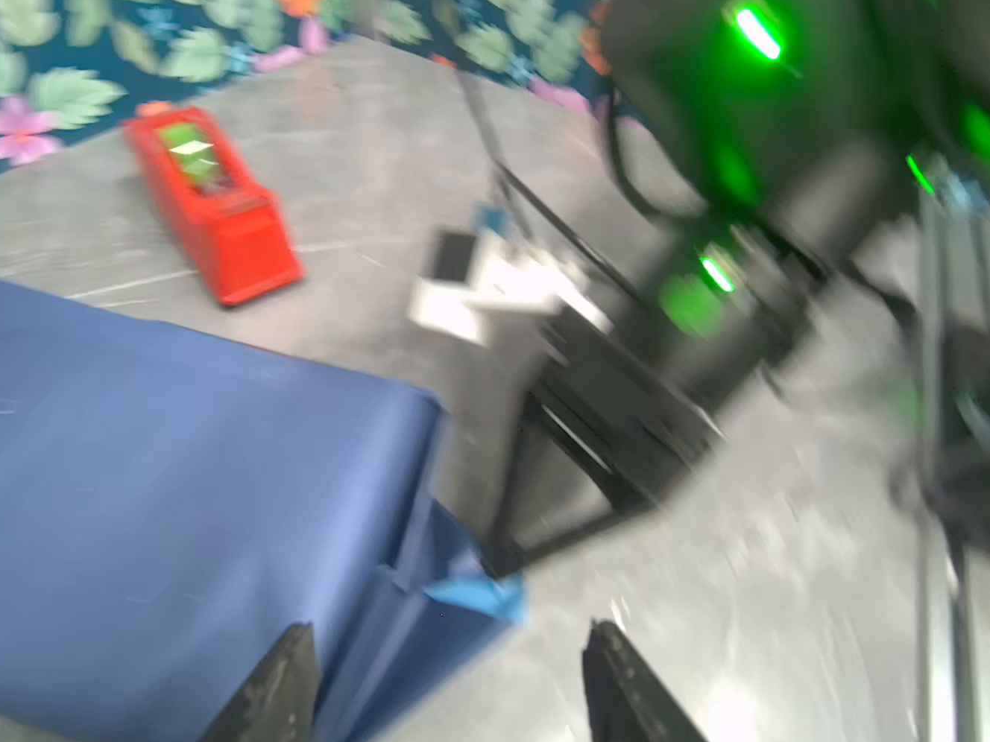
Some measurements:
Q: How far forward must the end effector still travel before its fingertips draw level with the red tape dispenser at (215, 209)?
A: about 10.0in
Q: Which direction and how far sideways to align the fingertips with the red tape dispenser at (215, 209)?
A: left: 5.5in
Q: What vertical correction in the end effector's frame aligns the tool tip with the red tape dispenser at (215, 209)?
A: up: 1.2in
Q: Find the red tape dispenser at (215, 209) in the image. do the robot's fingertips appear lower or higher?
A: lower
